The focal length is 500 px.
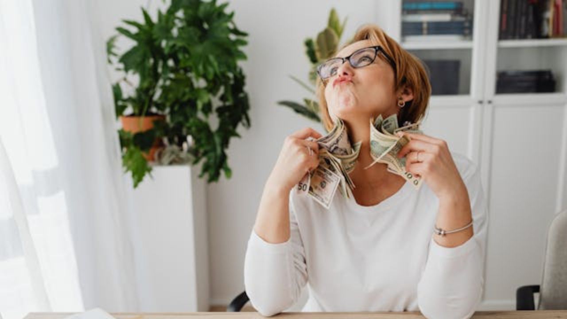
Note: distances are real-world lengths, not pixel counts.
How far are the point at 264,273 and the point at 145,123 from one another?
1.59 meters

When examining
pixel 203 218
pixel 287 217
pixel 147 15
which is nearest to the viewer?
pixel 287 217

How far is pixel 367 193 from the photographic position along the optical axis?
146cm

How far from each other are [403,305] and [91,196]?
1294 mm

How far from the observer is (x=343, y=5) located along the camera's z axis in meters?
2.98

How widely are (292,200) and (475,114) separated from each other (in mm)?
1704

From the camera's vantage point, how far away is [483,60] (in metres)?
2.70

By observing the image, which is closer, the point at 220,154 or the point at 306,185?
the point at 306,185

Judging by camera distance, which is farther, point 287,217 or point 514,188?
point 514,188

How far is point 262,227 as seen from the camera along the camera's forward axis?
1.29 meters

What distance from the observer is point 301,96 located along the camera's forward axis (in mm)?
3074

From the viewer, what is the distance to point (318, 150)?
1.32 m

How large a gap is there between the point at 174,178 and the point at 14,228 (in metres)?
1.32

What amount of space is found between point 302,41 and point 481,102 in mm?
1076

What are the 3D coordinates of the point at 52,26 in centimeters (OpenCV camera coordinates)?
(-83, -47, 180)

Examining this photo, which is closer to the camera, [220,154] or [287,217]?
[287,217]

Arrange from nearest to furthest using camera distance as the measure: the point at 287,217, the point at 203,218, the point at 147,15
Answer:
the point at 287,217, the point at 147,15, the point at 203,218

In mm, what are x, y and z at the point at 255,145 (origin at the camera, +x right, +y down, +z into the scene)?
(-172, -84, 3129)

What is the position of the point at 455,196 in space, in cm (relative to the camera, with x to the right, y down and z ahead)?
(41, 9, 120)

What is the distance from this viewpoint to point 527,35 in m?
2.72

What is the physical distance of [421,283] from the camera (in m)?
1.27

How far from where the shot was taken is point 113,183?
85.9 inches

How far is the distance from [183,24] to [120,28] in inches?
13.2
